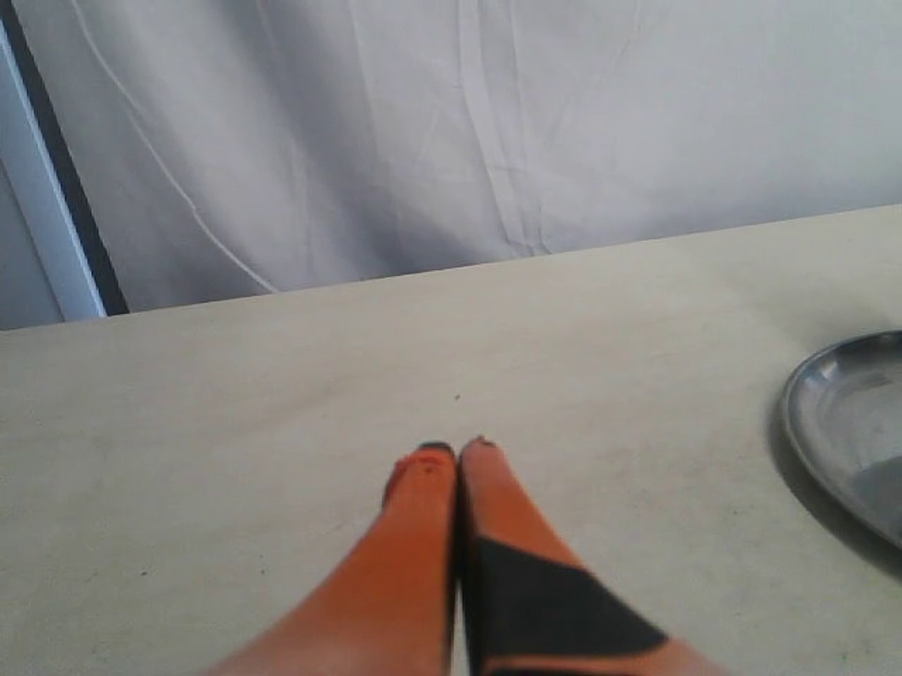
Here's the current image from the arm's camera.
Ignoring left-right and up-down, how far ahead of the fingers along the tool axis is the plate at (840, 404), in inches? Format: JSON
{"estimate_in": 11}
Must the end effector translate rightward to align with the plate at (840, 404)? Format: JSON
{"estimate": true}
